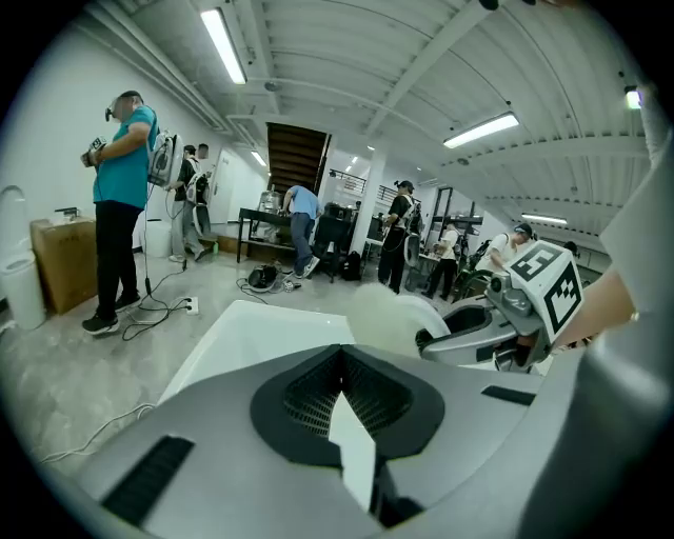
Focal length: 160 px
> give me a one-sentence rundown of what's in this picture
A fisheye view from a gripper over a glossy white surface, with a second gripper carrying a black-and-white marker on the right and several people standing or working around a large indoor space.
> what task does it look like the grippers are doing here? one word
Cleaning
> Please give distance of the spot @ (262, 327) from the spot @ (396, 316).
1.3 ft
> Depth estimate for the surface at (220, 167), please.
10.0 ft
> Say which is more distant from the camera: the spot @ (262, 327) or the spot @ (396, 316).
The spot @ (262, 327)
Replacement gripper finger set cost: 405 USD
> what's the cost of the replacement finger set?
The replacement gripper finger set costs 405 USD.
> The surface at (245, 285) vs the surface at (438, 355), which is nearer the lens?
The surface at (438, 355)
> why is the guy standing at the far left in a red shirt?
His shirt is teal, not red.
